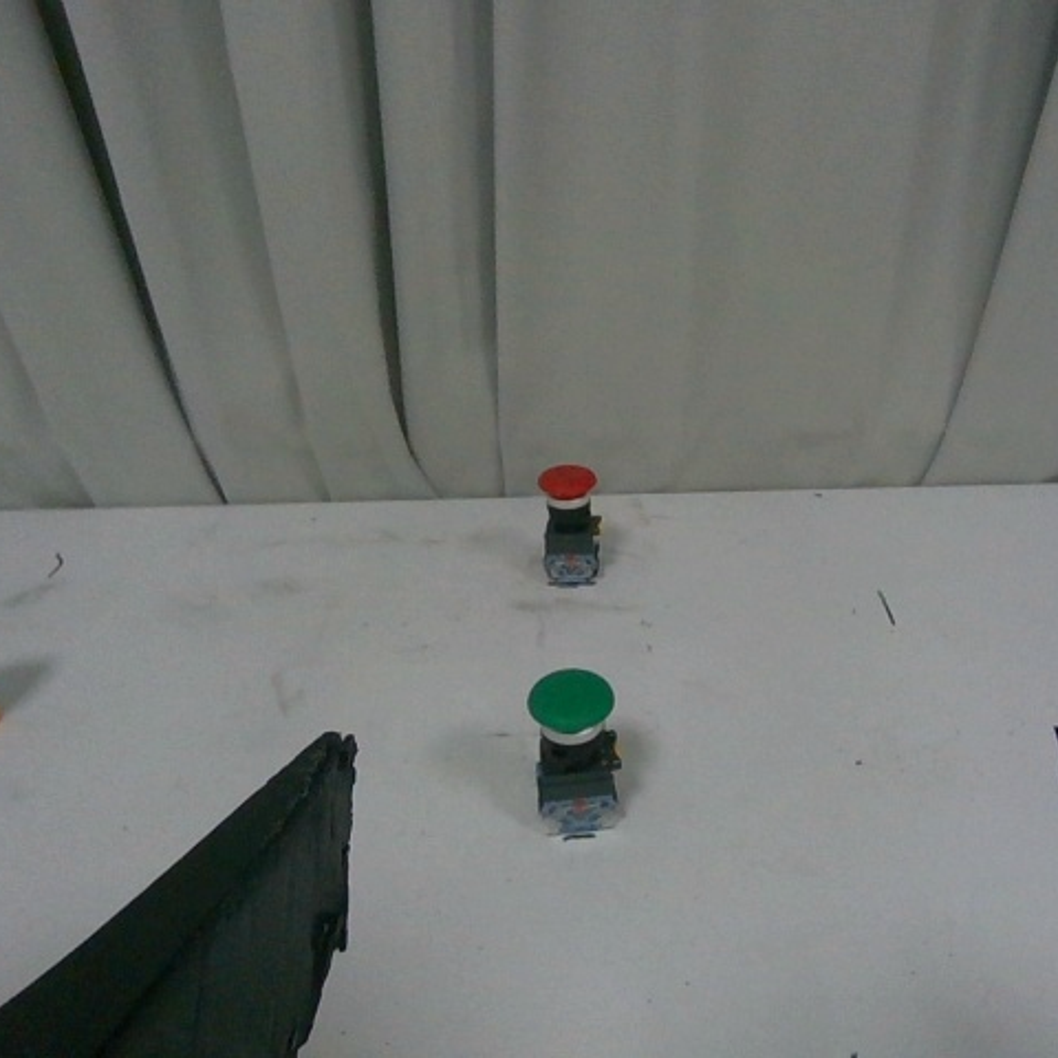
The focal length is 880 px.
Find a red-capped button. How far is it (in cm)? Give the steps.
Position in the image: (563, 483)
Edge pixels: (538, 483), (596, 483)
Apparent size = 596 - 538 = 58 px
True size ~ 3.7 cm
Distance from the camera = focal length * true size / apparent size = 880 * 3.7 / 58 = 56.1 cm
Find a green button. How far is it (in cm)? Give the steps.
Position in the image: (571, 699)
Edge pixels: (527, 702), (613, 702)
Apparent size = 613 - 527 = 86 px
True size ~ 3.7 cm
Distance from the camera = focal length * true size / apparent size = 880 * 3.7 / 86 = 37.9 cm
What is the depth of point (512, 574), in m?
0.611
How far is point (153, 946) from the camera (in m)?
0.067
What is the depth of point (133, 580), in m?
0.618
